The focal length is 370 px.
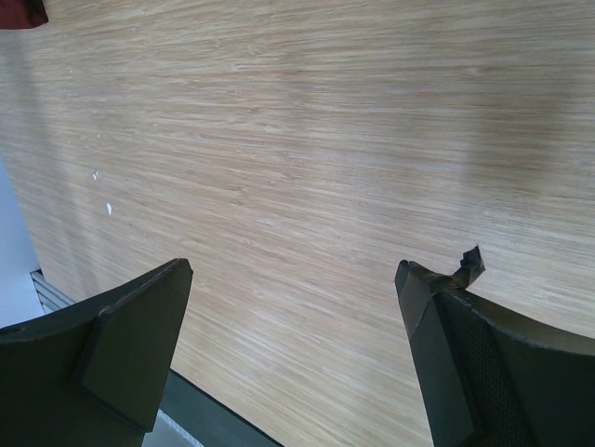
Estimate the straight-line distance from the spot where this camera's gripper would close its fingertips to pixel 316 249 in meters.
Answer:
0.117

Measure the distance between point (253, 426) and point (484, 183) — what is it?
14.71 inches

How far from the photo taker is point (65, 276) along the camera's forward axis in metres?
0.628

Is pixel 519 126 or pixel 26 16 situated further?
pixel 26 16

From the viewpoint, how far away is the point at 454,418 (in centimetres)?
9.7

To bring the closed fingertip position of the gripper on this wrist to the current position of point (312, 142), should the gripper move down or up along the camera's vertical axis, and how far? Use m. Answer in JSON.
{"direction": "up", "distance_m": 0.070}

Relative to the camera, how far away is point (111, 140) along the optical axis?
38.4 cm

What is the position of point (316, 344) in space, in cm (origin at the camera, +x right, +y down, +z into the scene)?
(1.5, 10.0, 30.1)

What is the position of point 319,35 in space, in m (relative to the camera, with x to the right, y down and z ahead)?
(0.012, -0.108, 0.208)

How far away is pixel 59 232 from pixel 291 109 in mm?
509

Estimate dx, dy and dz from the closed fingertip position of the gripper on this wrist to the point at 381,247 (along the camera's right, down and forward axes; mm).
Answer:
(56, -3, 83)

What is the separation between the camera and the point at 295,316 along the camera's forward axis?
12.03 inches

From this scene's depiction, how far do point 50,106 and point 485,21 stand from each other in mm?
482

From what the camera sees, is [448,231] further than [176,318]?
Yes

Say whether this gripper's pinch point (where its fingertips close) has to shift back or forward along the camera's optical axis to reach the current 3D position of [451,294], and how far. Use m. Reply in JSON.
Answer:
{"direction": "back", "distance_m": 0.043}

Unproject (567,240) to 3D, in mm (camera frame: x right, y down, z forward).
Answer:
(127, 8, 170)

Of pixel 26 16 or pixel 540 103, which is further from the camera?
pixel 26 16

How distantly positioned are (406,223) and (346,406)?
0.590ft

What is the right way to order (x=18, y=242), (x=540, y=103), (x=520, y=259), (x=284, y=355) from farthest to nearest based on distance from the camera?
(x=18, y=242), (x=284, y=355), (x=520, y=259), (x=540, y=103)

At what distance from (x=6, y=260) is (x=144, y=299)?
810 mm

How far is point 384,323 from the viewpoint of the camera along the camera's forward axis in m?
0.252

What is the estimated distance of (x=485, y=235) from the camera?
19.2 cm

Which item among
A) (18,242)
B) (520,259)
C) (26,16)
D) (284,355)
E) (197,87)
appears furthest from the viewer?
(18,242)

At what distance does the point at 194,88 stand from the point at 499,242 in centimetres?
23.9

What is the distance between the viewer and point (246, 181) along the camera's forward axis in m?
0.284

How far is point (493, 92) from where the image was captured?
0.168 meters

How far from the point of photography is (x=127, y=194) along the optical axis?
0.402 meters
